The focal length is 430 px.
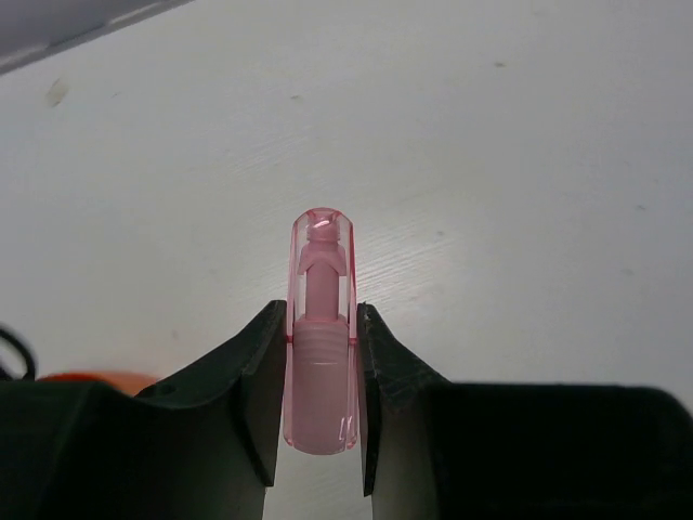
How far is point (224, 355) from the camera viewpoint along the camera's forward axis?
96 mm

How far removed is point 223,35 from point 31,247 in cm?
29.6

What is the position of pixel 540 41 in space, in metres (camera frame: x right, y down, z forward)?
(0.205, -0.225, 0.425)

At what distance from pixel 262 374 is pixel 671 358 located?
386mm

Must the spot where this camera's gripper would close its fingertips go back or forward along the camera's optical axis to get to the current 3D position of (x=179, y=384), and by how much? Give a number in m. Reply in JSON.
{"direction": "back", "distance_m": 0.072}

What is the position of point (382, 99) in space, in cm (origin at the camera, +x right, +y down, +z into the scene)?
(4.4, -16.5, 42.4)

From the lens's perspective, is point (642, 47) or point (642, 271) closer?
point (642, 271)

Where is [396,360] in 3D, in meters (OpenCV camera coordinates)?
(0.013, 0.021, 0.093)

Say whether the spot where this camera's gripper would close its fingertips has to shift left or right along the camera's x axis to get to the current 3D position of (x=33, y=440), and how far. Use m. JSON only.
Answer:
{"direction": "left", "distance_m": 0.018}

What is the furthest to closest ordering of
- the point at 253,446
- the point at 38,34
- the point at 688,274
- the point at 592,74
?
the point at 38,34
the point at 592,74
the point at 688,274
the point at 253,446

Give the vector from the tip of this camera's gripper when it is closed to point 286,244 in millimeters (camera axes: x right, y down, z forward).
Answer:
(-43, -35, 246)

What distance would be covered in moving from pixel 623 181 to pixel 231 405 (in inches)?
16.90

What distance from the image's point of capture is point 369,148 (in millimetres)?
412

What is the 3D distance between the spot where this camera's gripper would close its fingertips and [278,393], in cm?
3.8

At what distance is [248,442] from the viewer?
0.083 metres

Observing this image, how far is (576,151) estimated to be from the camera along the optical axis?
394 millimetres

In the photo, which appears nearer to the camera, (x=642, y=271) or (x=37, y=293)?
(x=642, y=271)

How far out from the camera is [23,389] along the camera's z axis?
3.4 centimetres

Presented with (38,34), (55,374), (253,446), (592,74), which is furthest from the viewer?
(38,34)

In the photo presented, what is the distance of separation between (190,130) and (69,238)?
0.524ft

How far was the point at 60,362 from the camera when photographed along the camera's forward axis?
1.265 feet

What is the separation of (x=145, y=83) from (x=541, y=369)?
48.0 centimetres

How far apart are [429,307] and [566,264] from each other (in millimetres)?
126

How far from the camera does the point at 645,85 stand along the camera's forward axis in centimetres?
40.4

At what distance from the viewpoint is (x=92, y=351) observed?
15.18 inches

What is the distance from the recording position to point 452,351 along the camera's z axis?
36.0 centimetres

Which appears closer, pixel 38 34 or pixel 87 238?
pixel 87 238
